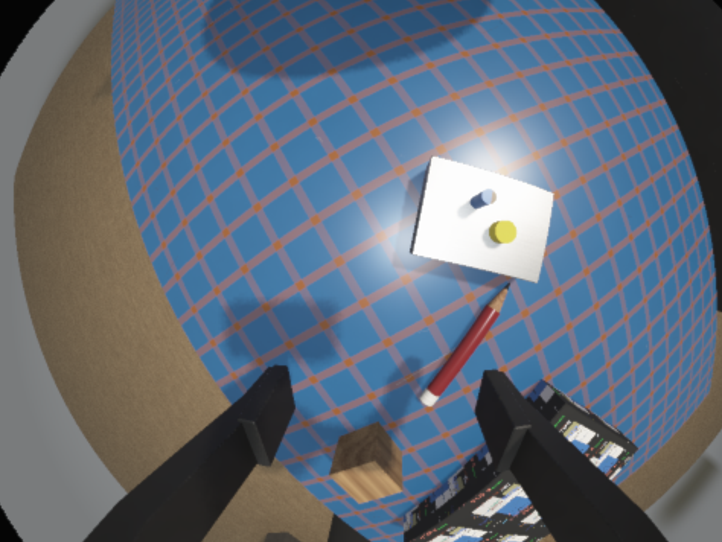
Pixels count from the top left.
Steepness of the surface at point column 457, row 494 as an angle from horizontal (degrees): 90
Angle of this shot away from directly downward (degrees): 9
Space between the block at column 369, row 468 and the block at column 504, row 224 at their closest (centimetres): 12
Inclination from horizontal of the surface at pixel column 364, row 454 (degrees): 90
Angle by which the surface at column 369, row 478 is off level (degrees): 0
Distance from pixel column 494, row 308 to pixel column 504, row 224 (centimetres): 6
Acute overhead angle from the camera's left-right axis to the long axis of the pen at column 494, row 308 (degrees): 59
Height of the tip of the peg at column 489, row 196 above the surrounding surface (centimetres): 2
